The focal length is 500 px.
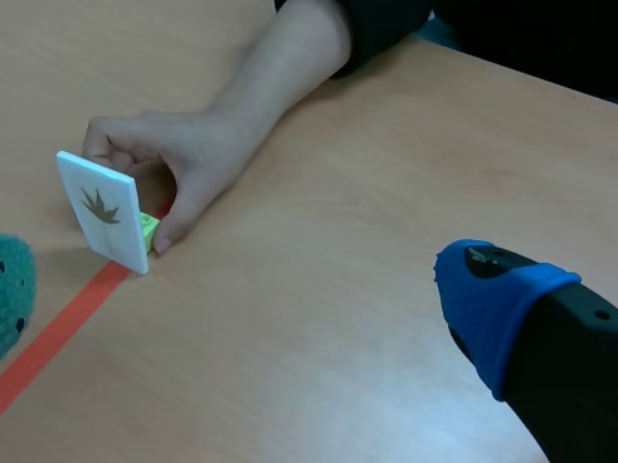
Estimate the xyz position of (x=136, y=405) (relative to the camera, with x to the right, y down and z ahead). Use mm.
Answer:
(-109, 110, 302)

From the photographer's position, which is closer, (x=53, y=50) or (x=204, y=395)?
(x=204, y=395)

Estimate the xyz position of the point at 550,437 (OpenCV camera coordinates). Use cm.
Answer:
(4.3, 3.7, 8.9)

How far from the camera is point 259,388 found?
0.319 m

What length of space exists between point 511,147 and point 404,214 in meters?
0.153

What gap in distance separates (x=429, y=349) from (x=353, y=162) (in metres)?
0.187

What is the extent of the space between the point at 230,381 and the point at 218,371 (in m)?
0.011

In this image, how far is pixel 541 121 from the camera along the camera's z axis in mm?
528

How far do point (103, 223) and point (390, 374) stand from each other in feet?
0.734

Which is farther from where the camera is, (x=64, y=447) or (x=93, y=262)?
(x=93, y=262)

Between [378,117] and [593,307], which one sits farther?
[378,117]

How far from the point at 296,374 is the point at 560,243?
0.257 m

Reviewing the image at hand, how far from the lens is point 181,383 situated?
0.315m

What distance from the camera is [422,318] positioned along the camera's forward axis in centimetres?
36.6

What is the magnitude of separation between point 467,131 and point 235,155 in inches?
9.79

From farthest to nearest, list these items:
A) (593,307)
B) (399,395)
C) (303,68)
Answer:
1. (303,68)
2. (399,395)
3. (593,307)

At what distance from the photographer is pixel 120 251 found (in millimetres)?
351

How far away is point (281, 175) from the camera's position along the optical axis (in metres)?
0.439

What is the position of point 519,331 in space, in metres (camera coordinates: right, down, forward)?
(0.040, 0.019, 0.095)

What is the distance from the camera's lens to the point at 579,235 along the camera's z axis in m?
0.434

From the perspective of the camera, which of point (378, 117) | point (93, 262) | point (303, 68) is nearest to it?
point (93, 262)

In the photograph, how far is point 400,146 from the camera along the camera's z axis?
48.0cm

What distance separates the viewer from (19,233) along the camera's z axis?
1.220 feet
